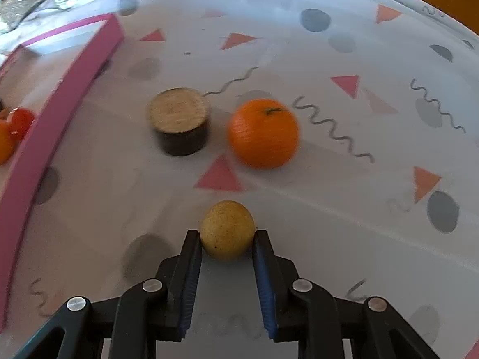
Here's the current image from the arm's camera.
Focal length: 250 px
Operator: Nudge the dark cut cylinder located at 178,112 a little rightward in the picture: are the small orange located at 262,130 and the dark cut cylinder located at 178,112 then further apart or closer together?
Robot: closer together
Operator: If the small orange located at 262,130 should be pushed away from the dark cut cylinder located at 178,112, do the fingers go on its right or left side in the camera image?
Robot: left
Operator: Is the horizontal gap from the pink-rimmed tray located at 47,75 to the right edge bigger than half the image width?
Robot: yes
